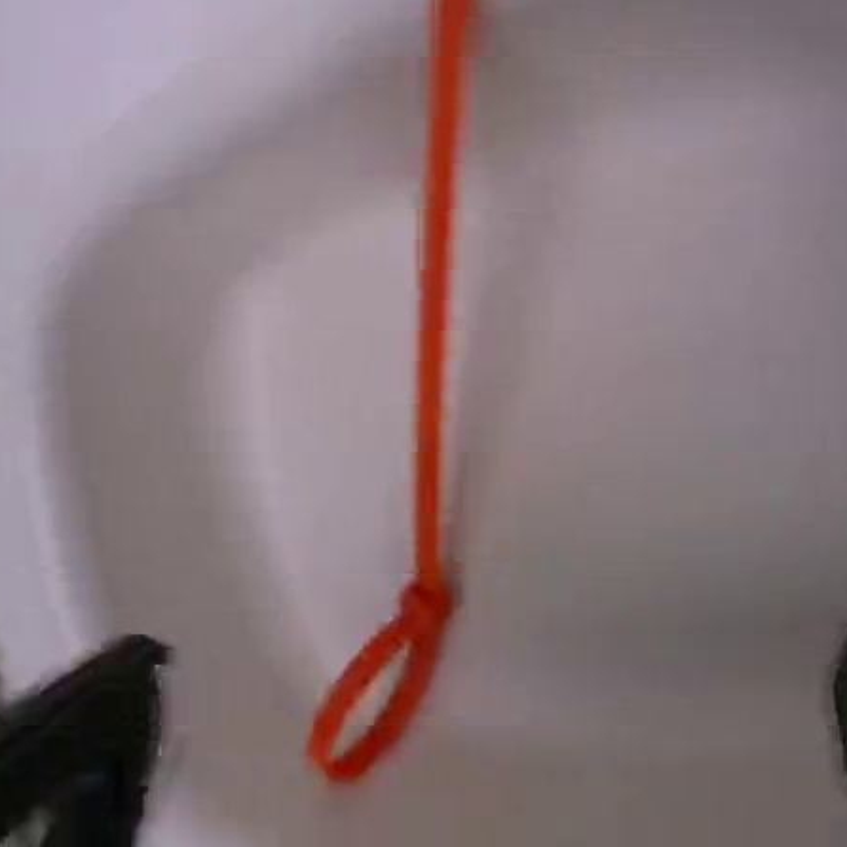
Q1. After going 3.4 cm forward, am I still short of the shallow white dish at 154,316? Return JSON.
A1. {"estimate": true}

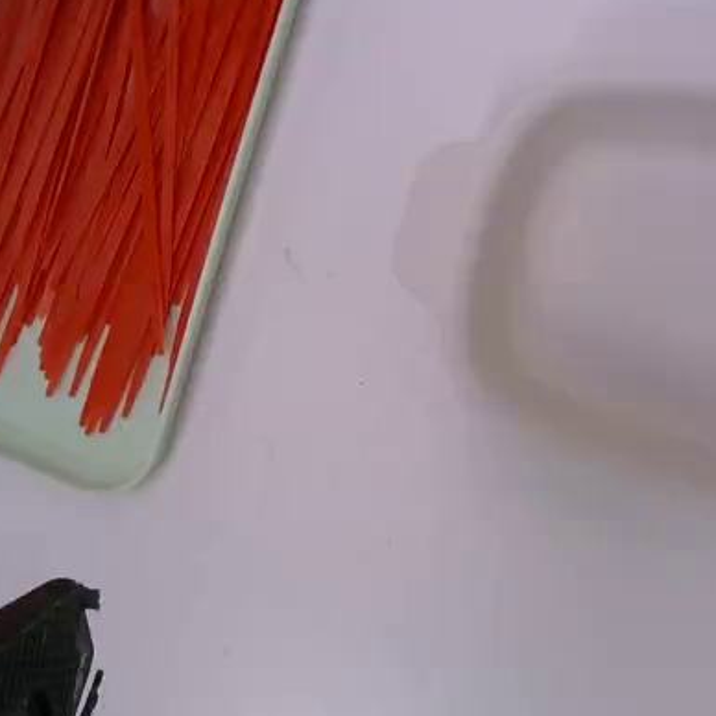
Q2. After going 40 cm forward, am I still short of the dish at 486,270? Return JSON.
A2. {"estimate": false}

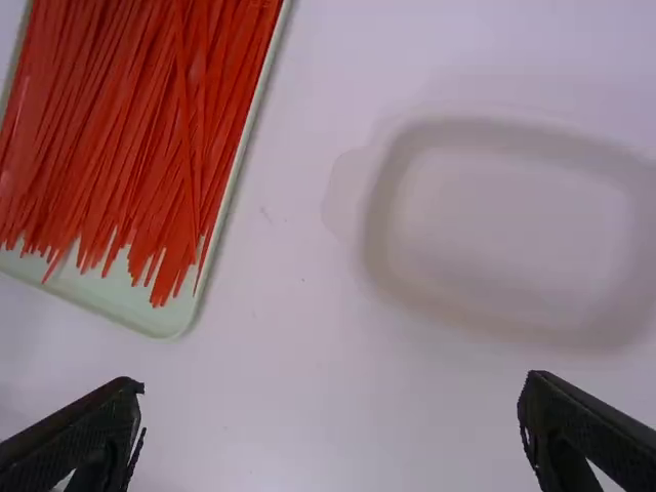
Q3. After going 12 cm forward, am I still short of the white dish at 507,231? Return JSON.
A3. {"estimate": true}

